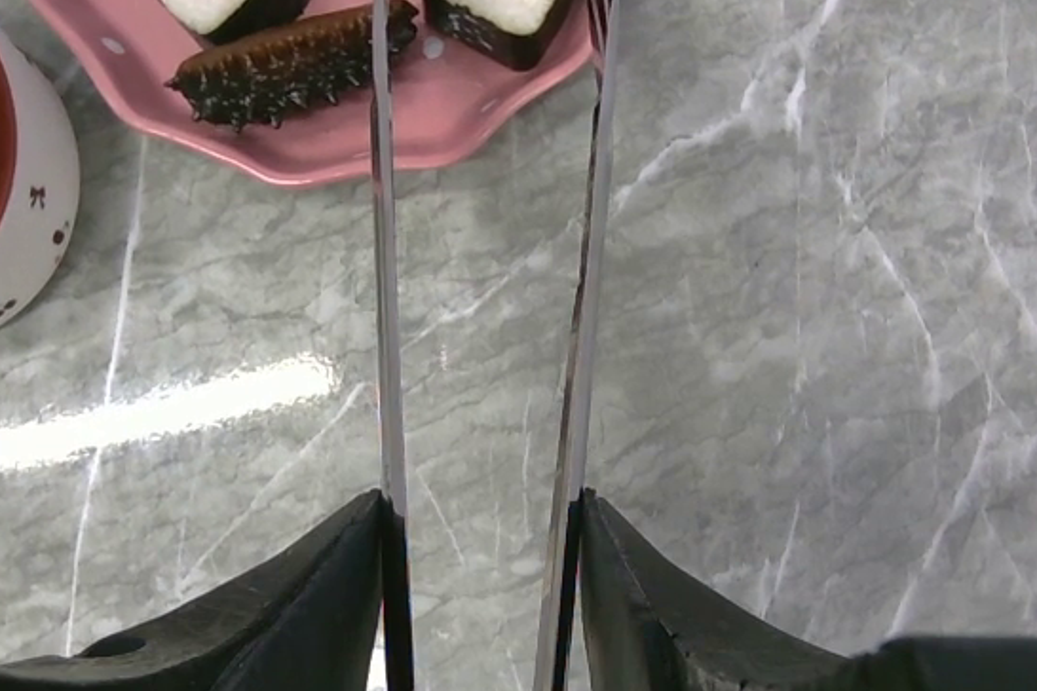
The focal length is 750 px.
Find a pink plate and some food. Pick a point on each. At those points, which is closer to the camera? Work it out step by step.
Pink plate: at (456, 97), depth ≈ 24.0 cm
Food: at (506, 12), depth ≈ 21.8 cm
Compare the depths: 21.8 < 24.0
Closer: food
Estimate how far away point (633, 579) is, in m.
0.098
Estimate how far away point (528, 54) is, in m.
0.230
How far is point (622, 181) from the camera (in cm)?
24.9
